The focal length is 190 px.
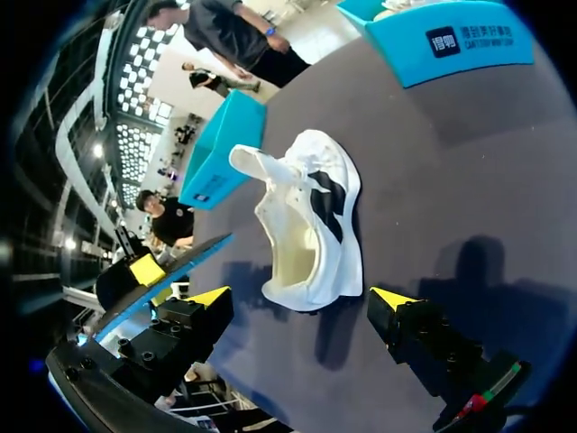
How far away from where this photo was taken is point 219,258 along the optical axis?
0.555m

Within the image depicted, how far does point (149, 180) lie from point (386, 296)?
25.403ft

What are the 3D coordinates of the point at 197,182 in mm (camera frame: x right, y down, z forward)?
(-317, -120, 513)

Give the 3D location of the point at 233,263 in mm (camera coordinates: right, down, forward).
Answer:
(-186, 114, 485)

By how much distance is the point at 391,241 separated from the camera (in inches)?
8.77

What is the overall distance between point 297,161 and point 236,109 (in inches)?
15.48

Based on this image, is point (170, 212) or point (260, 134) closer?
point (260, 134)

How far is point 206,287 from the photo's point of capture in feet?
1.989

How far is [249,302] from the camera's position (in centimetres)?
40.1

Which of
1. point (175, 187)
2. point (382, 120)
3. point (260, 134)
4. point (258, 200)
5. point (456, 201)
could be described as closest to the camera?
point (456, 201)

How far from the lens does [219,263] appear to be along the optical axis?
55.1cm

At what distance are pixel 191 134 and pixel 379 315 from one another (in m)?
8.027

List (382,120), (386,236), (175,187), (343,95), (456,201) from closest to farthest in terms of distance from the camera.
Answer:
(456,201) < (386,236) < (382,120) < (343,95) < (175,187)

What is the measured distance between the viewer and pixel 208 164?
0.439 m

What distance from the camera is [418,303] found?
0.076m

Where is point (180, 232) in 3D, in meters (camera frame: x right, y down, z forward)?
(-1.080, 0.093, 1.455)

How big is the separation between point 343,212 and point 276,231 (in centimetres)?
9.2

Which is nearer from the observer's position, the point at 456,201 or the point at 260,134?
the point at 456,201

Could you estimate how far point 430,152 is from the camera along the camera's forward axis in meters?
0.201

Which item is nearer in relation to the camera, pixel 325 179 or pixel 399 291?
pixel 399 291

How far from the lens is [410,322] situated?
0.209 ft

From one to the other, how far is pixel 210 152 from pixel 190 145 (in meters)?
6.859

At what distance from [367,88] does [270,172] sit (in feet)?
0.950
